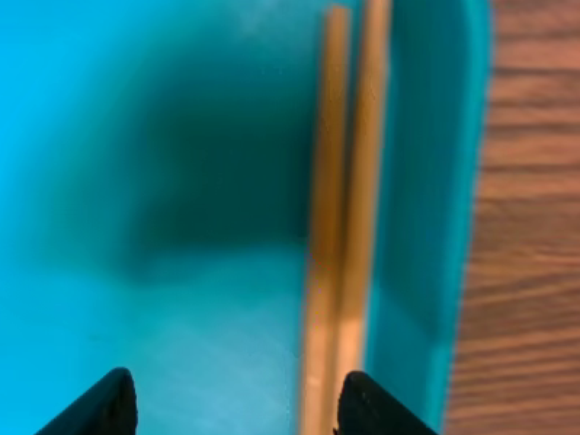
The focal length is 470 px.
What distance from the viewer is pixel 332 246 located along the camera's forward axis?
0.380 feet

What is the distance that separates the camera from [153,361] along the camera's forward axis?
0.122m

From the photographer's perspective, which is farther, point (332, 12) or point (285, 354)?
point (285, 354)

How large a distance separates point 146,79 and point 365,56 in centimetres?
4.9

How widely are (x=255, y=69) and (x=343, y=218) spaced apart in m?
0.040

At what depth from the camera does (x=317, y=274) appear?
4.63 inches

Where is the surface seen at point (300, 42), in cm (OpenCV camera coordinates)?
(0.2, -3.8, 10.3)

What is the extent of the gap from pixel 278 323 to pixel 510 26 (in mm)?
87

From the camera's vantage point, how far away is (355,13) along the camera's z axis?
0.103 metres

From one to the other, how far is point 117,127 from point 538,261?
108 millimetres

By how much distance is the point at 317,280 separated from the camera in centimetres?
11.8

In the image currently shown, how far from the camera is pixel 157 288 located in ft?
0.383

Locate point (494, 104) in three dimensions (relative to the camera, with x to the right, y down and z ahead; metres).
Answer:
(0.046, -0.026, 0.113)

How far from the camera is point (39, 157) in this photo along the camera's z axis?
0.106 m

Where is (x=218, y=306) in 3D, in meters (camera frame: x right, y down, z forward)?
(-0.018, 0.023, 0.119)

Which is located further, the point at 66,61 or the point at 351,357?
the point at 351,357

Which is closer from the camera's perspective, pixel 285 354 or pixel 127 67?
pixel 127 67

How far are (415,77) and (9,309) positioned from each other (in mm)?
113

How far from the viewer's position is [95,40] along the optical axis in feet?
0.330

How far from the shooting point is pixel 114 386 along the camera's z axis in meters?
0.080

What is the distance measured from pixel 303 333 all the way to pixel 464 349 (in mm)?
43
